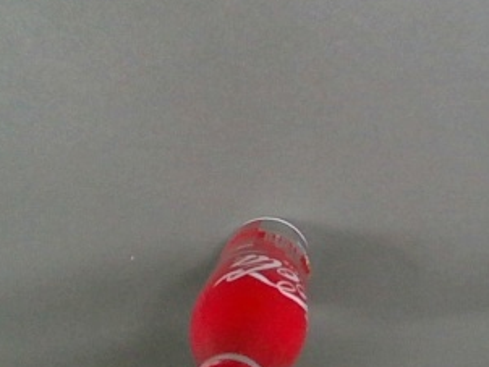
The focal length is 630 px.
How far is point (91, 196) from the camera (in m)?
0.37
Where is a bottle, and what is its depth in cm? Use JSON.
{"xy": [246, 332], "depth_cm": 23.5}
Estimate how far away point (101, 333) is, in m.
0.39
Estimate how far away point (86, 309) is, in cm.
38.5
